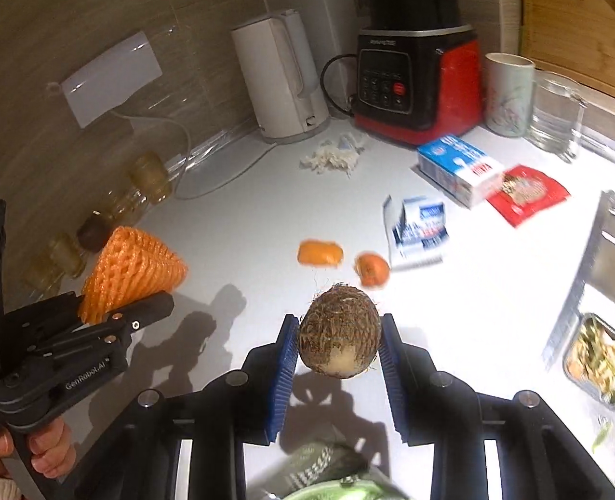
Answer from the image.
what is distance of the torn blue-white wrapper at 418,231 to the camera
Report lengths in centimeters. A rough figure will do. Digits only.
32
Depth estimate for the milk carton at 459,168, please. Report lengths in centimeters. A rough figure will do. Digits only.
32
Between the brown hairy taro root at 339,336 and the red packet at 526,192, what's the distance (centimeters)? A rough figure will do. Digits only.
35
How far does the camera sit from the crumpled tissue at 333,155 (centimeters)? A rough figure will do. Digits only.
44
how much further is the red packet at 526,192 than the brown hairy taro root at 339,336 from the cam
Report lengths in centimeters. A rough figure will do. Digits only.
20
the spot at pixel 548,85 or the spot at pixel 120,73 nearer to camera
spot at pixel 548,85
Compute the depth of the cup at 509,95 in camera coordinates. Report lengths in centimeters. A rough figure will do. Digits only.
34
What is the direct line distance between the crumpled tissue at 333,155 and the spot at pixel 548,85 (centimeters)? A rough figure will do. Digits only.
38
